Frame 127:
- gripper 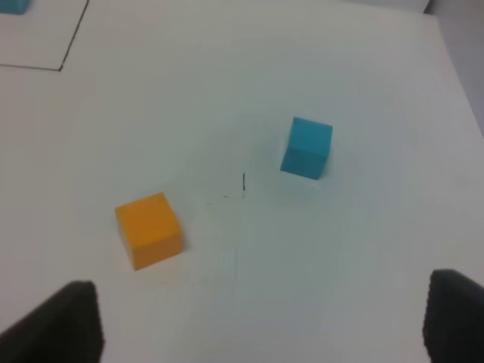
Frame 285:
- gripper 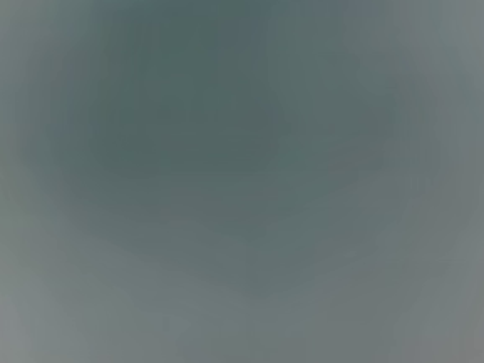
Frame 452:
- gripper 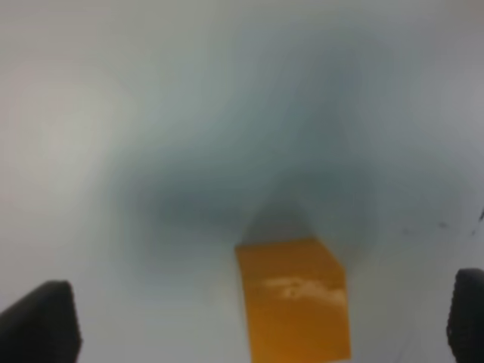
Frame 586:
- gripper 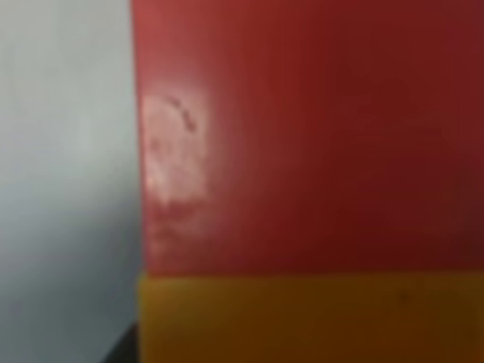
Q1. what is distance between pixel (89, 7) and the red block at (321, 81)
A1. 4.8 cm

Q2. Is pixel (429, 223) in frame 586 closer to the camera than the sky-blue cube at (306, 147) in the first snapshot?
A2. yes

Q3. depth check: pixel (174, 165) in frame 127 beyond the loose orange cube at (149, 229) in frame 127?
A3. yes

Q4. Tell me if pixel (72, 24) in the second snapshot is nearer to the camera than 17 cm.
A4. no

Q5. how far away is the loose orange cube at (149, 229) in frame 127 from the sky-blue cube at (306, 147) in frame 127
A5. 17.0 cm

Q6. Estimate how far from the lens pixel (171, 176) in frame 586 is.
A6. 9.1 cm

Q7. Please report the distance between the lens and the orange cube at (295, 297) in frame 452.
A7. 17.3 cm

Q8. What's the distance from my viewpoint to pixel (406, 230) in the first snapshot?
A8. 43.5 cm

